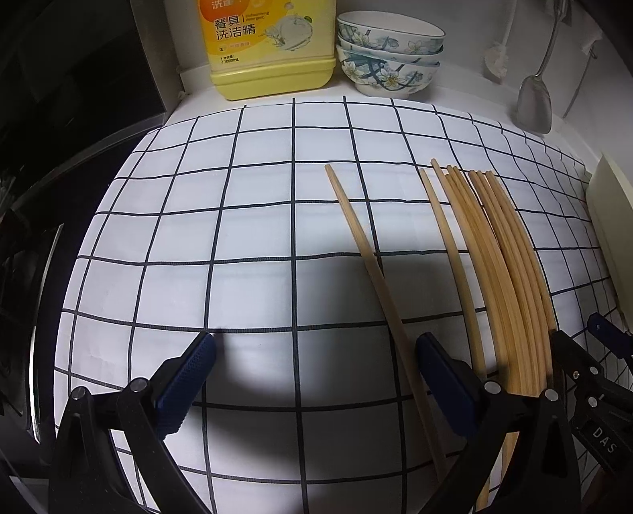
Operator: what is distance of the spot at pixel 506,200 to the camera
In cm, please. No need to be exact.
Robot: 16 centimetres
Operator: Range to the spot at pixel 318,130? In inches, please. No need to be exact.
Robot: 7 inches
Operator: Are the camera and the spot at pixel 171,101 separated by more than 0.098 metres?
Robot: yes
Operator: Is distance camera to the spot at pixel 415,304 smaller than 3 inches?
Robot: no
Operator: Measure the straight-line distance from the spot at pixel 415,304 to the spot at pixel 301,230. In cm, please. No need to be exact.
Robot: 8 centimetres
